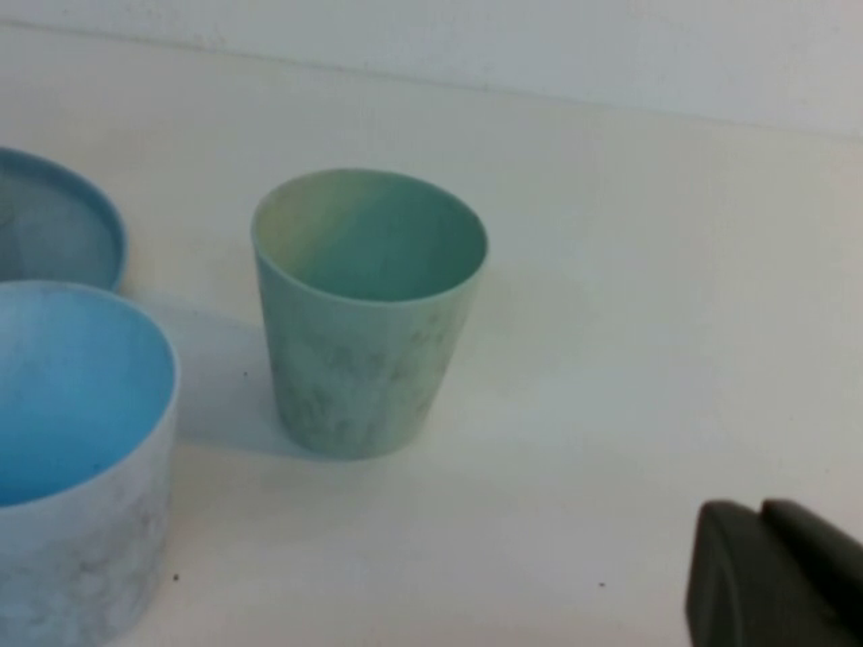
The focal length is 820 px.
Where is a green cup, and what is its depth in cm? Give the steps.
Position in the image: (370, 255)
Opposite edges: (360, 170), (398, 446)
Span in the image = √((398 - 360)² + (446 - 170)²) = 279 px
Real span ≈ 10.5 cm
Depth = focal length · real span / span in the image = 820 · 10.5 / 279 = 30.9 cm
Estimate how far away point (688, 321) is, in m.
0.417
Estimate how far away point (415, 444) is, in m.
0.327
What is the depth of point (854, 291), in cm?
46.2
